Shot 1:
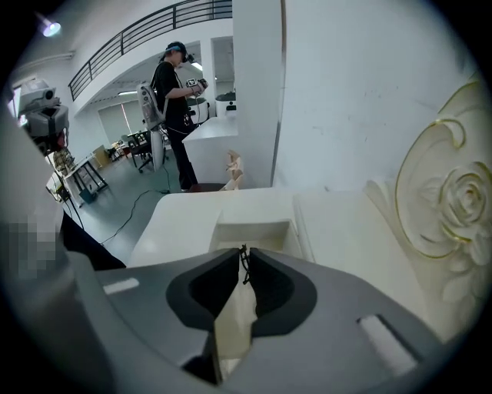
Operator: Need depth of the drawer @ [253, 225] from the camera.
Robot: 16.0 centimetres or so.
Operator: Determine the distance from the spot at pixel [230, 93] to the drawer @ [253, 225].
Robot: Around 226.0 centimetres, point to point.
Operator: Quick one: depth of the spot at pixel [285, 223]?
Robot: Roughly 16.4 centimetres from the viewpoint.
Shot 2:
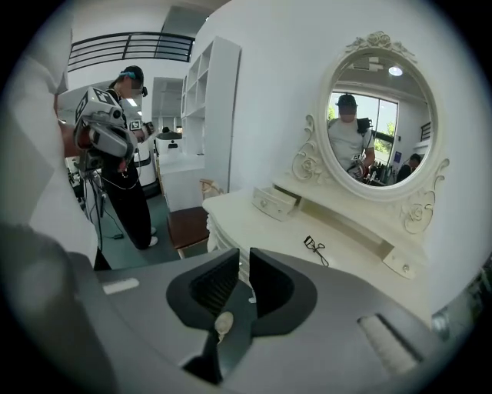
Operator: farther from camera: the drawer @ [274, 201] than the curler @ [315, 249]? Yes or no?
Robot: yes
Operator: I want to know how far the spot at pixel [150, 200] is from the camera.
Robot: Maybe 174.9 centimetres.
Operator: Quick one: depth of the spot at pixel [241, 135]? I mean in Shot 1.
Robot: The spot at pixel [241, 135] sits about 70.6 centimetres away.
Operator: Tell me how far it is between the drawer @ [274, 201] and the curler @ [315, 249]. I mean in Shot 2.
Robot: The distance is about 22.6 centimetres.
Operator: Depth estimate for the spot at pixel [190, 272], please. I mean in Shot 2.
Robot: It's 6.1 centimetres away.
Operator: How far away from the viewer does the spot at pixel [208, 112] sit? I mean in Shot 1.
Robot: The depth is 194.3 centimetres.
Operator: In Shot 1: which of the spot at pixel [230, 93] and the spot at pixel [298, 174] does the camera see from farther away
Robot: The spot at pixel [230, 93] lies farther out.
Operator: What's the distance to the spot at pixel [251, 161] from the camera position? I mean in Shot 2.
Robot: 92.9 centimetres, roughly.
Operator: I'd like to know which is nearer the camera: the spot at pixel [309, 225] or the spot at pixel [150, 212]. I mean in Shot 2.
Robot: The spot at pixel [309, 225].
